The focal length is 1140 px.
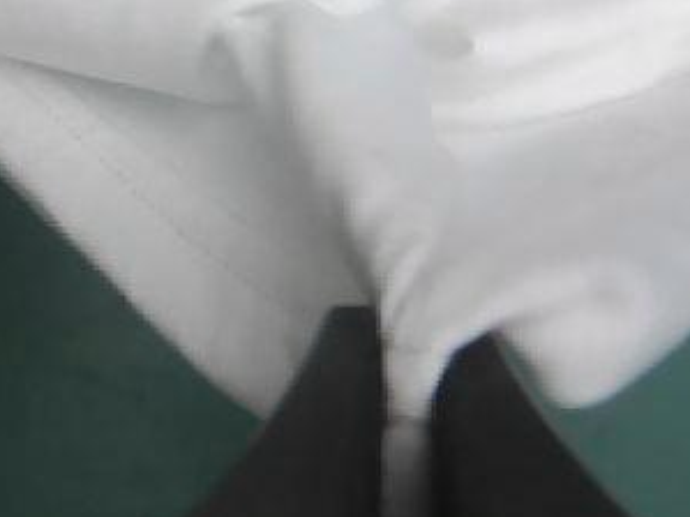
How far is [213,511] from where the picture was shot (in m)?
0.084

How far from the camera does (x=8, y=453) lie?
1.035ft

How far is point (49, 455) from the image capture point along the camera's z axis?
12.42 inches

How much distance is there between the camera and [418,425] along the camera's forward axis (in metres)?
0.108

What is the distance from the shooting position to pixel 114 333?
1.032 feet

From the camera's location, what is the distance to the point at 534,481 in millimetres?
88

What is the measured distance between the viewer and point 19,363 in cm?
31.4

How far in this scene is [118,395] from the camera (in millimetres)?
315

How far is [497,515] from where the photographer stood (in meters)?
0.083
